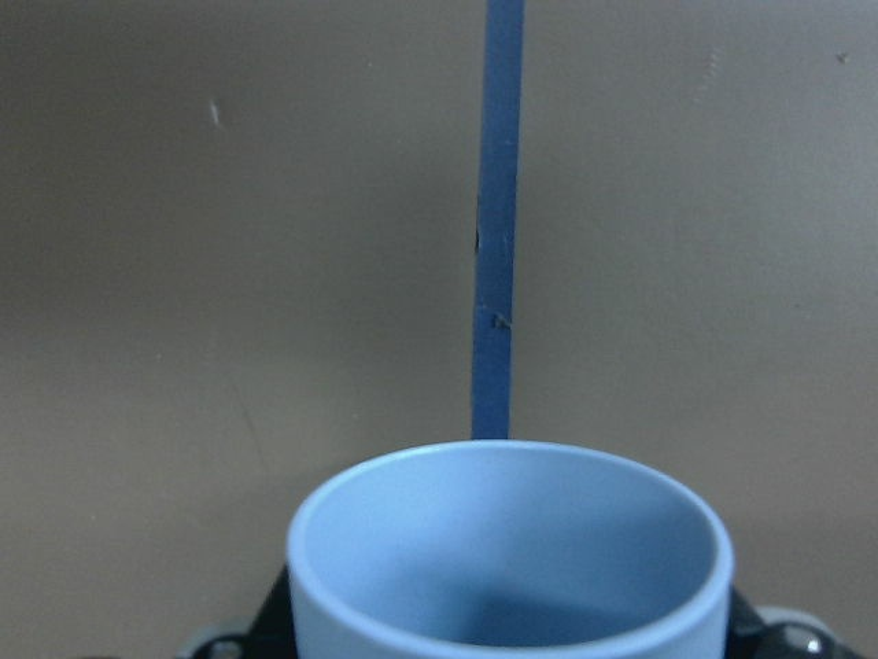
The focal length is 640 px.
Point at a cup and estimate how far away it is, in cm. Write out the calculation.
Pixel: (504, 548)
Opposite edges: (287, 549), (731, 549)
Apparent size = 731 - 287 = 444 px
Actual size ≈ 9.6 cm
Depth = focal length × actual size / apparent size = 640 × 9.6 / 444 = 13.8 cm
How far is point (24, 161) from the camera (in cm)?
16.2
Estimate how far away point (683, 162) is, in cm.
16.9
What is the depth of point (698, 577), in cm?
13.0
